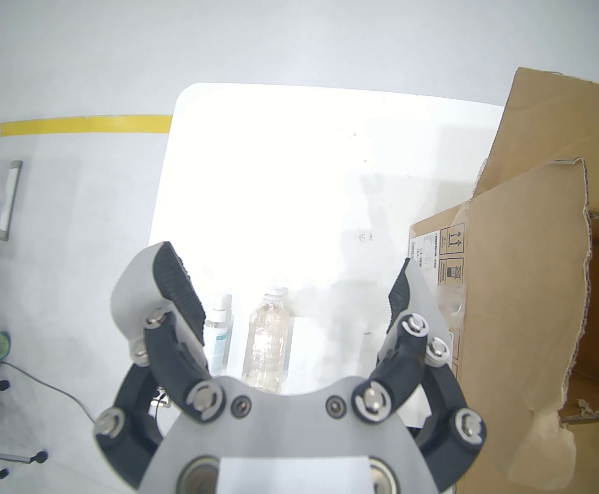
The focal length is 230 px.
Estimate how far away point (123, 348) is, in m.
1.06
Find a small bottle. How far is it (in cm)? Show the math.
Position in the image: (269, 321)
Endpoints: (248, 336), (286, 341)
Size in the image = √((286 - 248)² + (341 - 336)²) = 38 px
True size ≈ 6.4 cm
Distance from the camera = focal length · true size / size in the image = 230 · 6.4 / 38 = 38.7 cm
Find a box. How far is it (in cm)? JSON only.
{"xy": [510, 270], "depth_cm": 16.6}
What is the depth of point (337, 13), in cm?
107.8
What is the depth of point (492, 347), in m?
0.18
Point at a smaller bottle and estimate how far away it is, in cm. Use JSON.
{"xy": [215, 326], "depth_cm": 37.7}
